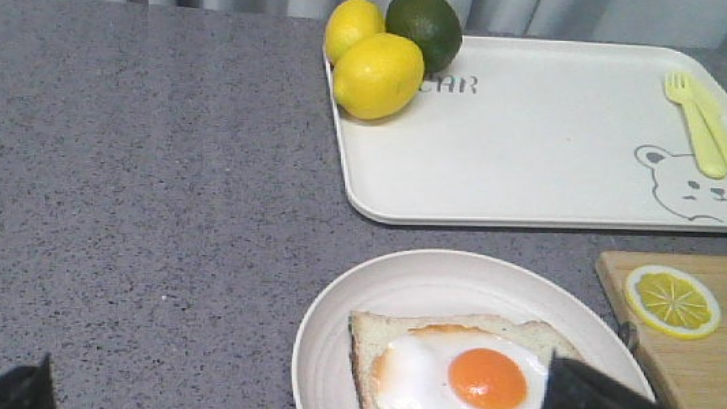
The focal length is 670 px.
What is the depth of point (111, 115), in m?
0.544
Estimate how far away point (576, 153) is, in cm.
56.3
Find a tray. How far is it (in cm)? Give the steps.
Position in the image: (536, 132)
Edges: (335, 128), (687, 136)
Size in the image = sqrt((687 - 335)^2 + (136 - 128)^2) = 352 px
Actual size ≈ 31.0 cm
Distance from the camera = focal length * actual size / size in the image = 670 * 31.0 / 352 = 59.0 cm
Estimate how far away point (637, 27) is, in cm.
74.5
